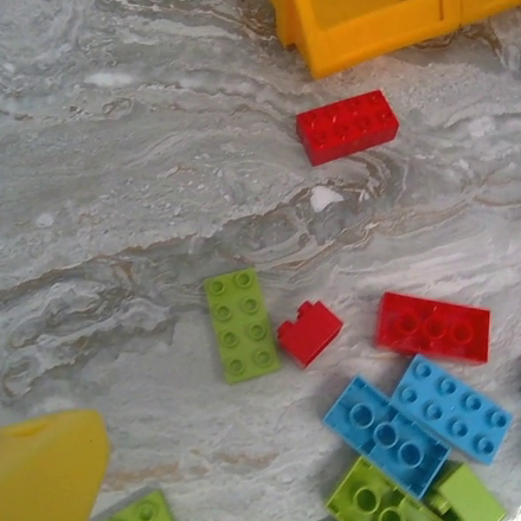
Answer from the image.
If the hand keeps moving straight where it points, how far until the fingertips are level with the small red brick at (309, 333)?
about 14.3 centimeters
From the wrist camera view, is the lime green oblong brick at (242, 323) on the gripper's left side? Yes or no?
yes
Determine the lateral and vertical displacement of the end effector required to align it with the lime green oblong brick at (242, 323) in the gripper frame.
left by 5.5 centimeters, down by 7.8 centimeters
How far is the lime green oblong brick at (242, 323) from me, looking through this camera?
about 27.1 centimeters
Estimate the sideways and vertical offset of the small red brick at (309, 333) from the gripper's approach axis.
left by 1.4 centimeters, down by 7.2 centimeters
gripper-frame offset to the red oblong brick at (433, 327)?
right by 5.8 centimeters, down by 8.0 centimeters, forward by 16.2 centimeters
